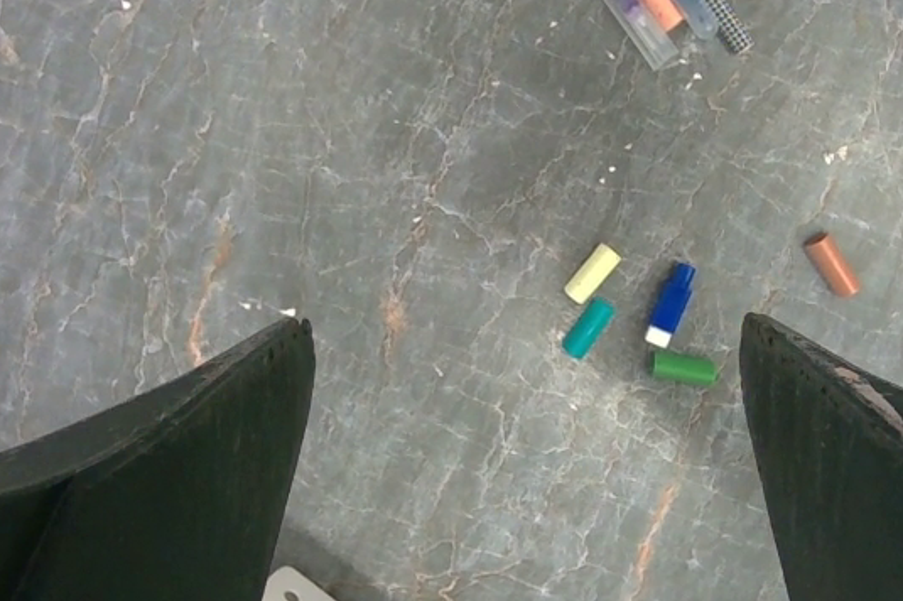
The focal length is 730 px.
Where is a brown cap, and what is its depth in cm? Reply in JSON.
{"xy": [822, 252], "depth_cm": 34.5}
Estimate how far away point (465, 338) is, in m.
0.376
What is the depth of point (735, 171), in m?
0.356
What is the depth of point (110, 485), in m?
0.077
